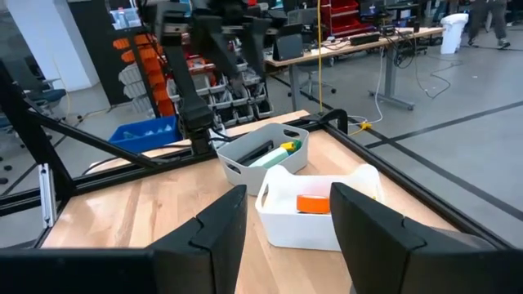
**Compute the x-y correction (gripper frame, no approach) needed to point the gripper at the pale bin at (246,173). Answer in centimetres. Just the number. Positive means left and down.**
(4.6, 18.5)

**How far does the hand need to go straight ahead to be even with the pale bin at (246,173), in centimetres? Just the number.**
39.8

